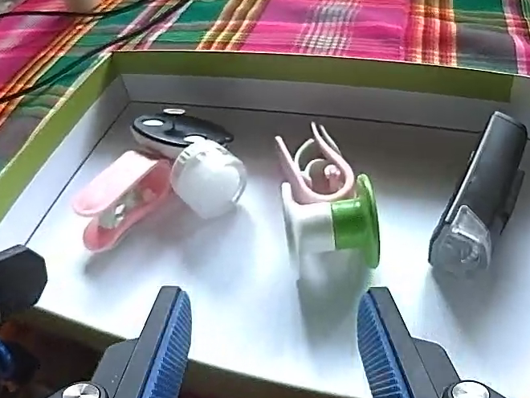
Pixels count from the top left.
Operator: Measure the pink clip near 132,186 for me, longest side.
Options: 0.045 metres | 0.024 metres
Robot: 0.045 metres
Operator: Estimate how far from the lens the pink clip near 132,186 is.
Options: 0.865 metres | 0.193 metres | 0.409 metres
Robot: 0.193 metres
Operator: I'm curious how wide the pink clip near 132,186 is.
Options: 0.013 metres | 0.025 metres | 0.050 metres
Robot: 0.025 metres
